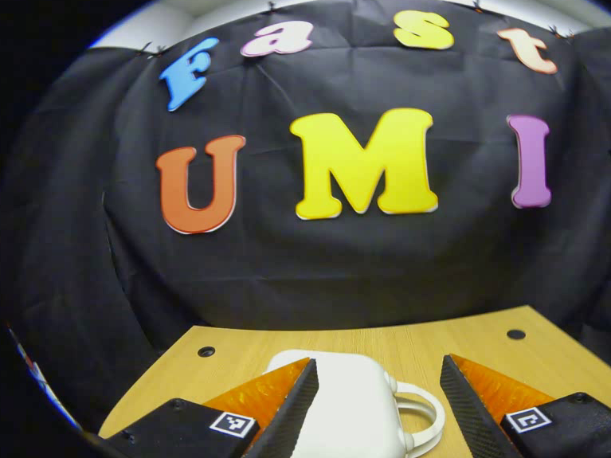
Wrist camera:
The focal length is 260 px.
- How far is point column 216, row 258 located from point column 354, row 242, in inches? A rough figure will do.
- 15 inches
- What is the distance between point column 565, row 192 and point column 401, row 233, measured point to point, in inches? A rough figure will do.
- 19 inches
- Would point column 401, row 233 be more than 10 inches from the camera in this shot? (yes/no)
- yes
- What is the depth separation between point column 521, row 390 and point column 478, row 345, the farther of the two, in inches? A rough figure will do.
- 15 inches
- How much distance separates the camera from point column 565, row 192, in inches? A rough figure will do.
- 15 inches
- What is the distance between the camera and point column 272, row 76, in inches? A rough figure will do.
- 20 inches
